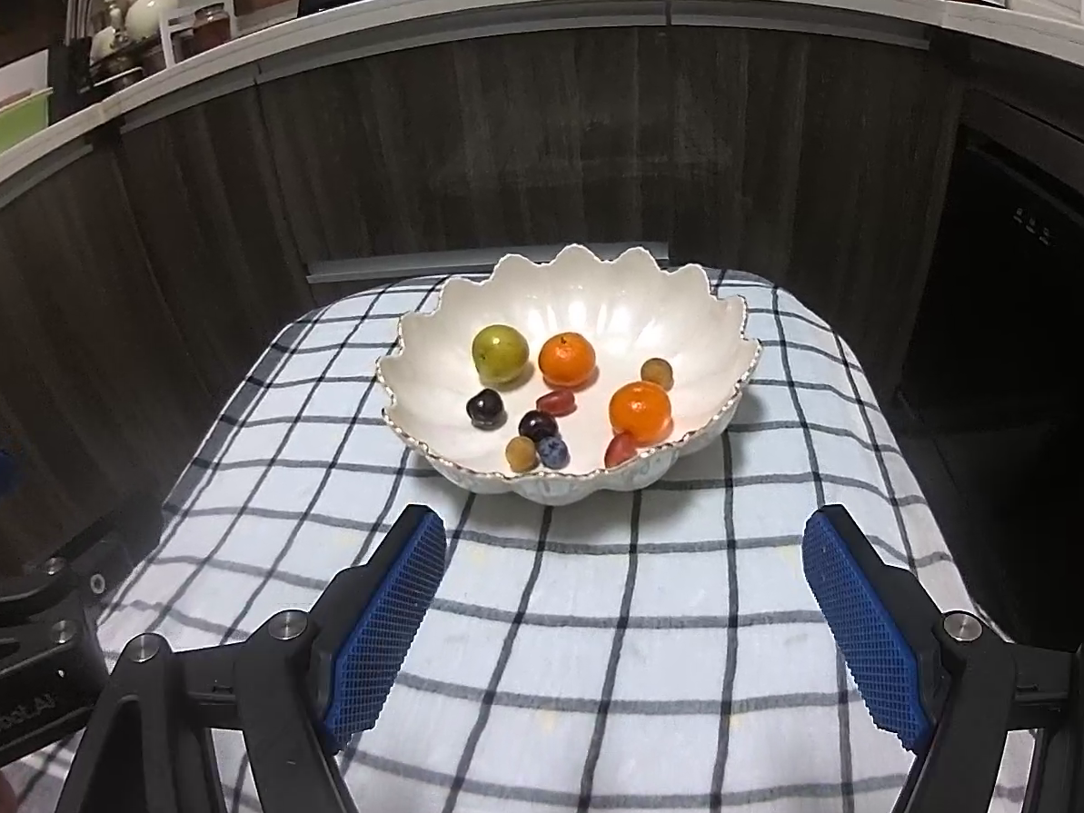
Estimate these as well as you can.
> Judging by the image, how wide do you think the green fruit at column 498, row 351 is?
approx. 47 mm
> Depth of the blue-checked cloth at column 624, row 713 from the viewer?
approx. 248 mm
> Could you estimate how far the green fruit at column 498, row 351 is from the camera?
approx. 443 mm
